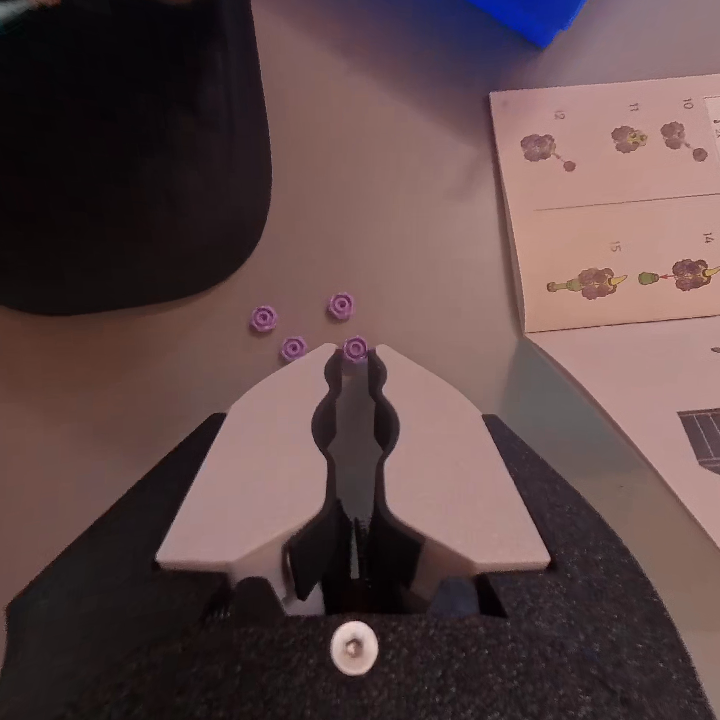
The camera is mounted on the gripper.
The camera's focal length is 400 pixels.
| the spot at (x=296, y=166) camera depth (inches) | 6.4 |
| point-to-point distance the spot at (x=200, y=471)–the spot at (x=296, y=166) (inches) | 5.2 |
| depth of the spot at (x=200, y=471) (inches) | 3.1 |
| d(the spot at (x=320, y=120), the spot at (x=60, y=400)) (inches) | 5.9 |
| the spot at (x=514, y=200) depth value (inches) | 6.2 |
